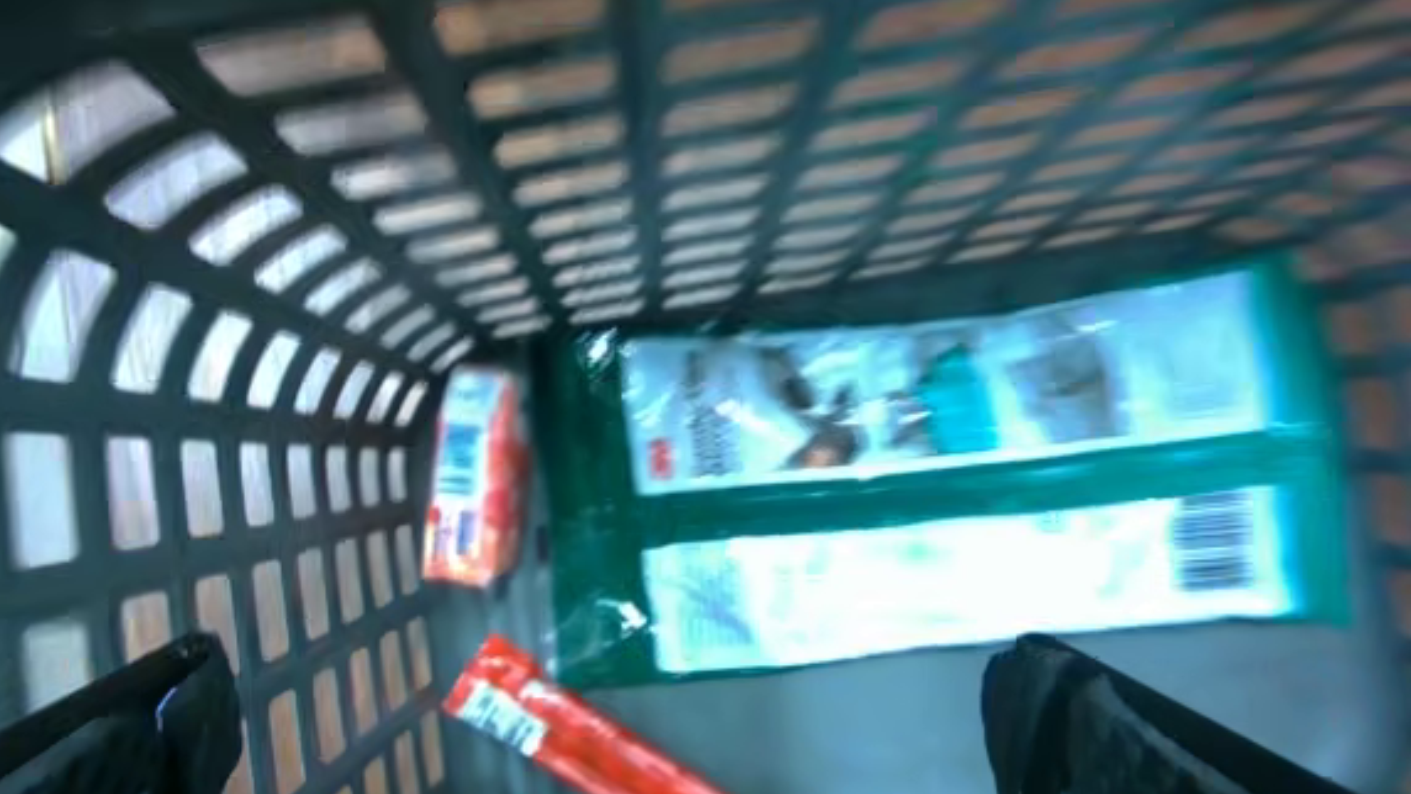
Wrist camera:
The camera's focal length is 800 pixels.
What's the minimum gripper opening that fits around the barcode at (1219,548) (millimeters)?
about 29 mm
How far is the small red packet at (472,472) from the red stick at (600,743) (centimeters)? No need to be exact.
about 12 cm
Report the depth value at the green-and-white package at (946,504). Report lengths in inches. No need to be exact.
about 12 in
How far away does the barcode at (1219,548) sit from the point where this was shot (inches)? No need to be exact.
about 12 in
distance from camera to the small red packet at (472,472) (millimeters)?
about 271 mm
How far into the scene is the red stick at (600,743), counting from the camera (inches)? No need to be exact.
about 12 in
